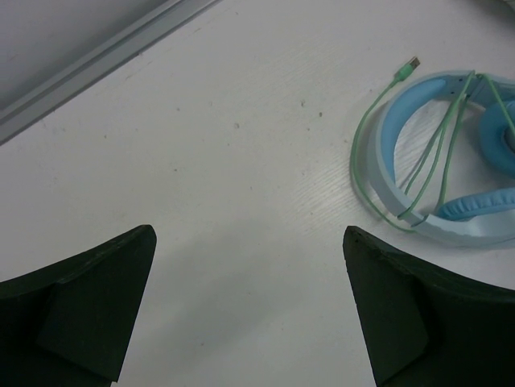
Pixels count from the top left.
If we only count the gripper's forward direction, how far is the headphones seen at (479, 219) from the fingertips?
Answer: roughly 0.09 m
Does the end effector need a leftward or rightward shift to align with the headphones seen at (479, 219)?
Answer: right
